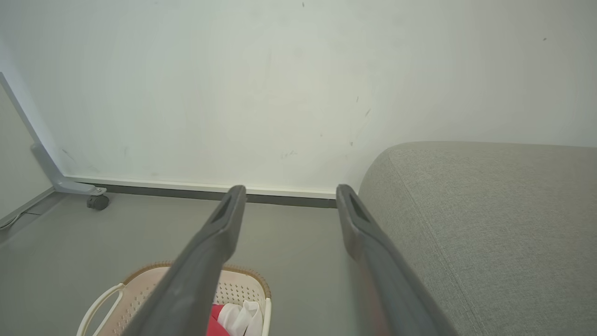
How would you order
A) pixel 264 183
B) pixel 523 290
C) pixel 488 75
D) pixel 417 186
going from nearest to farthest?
pixel 523 290 < pixel 417 186 < pixel 488 75 < pixel 264 183

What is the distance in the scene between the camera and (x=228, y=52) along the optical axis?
55.7 centimetres

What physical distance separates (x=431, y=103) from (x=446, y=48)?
0.397ft

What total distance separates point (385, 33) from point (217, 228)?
0.585 metres

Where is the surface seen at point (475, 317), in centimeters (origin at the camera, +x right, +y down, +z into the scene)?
(16.5, 12.5, 20.8)

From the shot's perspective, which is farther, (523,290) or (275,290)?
(275,290)

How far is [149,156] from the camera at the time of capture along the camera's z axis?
0.757 meters

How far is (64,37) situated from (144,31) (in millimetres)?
257

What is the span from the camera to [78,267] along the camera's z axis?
1.955 ft

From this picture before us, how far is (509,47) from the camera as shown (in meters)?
0.481

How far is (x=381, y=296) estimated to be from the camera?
0.064 m

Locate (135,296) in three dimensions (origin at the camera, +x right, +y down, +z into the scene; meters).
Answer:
(-0.320, 0.217, 0.434)

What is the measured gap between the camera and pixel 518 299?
0.198m

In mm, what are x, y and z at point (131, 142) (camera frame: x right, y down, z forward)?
(-551, -138, 735)

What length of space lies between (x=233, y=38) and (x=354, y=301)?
2.243 feet

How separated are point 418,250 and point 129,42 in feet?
2.608

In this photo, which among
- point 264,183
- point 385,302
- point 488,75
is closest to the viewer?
point 385,302

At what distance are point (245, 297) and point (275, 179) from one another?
37.7 centimetres

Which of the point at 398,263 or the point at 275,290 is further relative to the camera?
the point at 275,290

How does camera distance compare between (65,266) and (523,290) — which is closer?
(523,290)

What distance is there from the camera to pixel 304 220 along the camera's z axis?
0.744 m

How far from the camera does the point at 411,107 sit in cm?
57.6

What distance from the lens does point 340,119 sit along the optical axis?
615 millimetres
